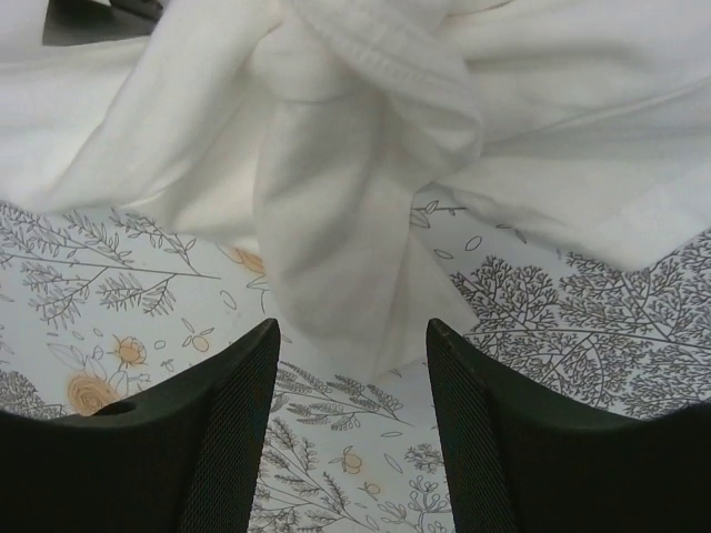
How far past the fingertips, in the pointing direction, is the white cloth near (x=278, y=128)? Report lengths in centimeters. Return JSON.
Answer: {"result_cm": 4.9}
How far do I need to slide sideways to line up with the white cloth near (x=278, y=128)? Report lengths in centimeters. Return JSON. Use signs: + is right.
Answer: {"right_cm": -2.5}
